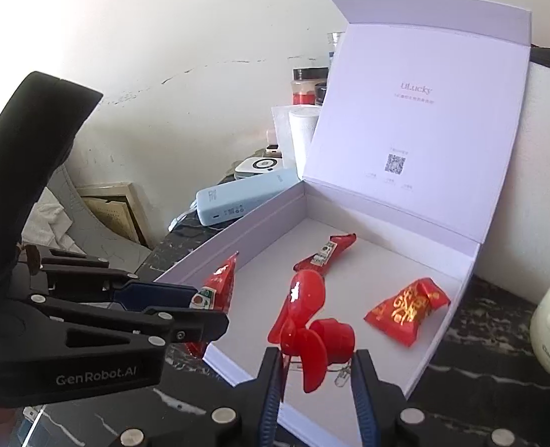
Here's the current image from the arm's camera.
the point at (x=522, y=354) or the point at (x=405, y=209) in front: point at (x=522, y=354)
